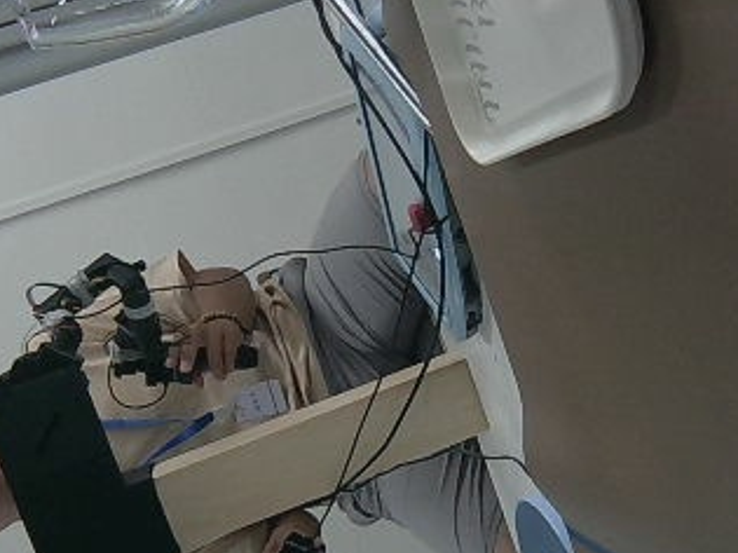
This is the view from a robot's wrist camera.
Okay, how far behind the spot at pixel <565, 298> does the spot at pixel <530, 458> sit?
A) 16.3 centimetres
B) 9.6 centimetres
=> A
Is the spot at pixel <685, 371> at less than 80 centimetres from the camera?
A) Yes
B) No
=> A
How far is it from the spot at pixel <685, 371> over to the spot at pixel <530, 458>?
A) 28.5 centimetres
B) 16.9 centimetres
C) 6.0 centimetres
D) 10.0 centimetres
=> A
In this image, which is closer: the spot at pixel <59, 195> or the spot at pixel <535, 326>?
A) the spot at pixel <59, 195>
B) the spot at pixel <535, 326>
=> B
